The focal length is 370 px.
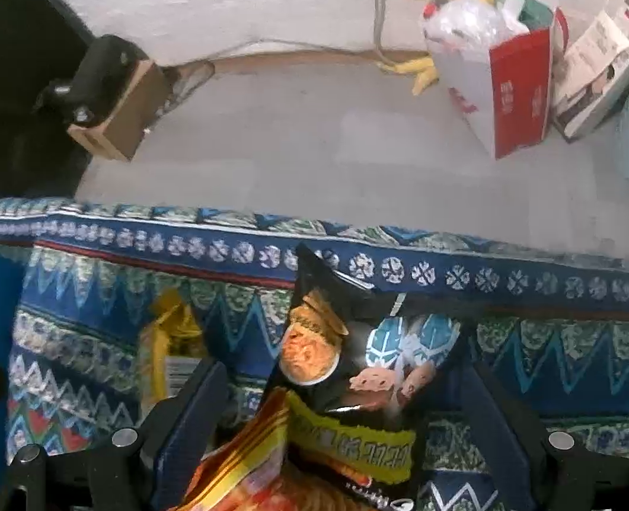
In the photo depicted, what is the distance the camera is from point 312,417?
0.121m

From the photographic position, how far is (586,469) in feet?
0.166

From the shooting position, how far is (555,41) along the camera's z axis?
0.354 m

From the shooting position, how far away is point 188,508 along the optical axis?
0.097 m

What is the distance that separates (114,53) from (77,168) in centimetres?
31.1

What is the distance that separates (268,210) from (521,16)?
1.712 ft

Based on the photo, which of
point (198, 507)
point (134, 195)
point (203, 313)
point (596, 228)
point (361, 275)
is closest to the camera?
point (198, 507)

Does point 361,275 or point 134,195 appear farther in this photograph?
point 134,195

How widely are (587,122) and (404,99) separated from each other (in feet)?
1.143

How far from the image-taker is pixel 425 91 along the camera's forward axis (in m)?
0.638

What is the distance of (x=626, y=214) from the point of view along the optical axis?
468 millimetres

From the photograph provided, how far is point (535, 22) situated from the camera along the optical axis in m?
0.355

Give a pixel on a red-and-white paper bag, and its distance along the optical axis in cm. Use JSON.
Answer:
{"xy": [501, 83], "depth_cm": 39.7}

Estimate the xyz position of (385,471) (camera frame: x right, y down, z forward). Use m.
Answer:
(0.024, 0.076, 0.112)

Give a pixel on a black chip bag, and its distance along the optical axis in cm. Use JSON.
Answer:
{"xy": [358, 355], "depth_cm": 13.2}

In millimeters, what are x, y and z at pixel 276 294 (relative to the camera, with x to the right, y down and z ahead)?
(-18, 19, 175)

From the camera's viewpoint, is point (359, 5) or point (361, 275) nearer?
point (361, 275)

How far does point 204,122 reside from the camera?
0.762 metres

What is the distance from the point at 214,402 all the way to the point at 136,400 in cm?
12.6
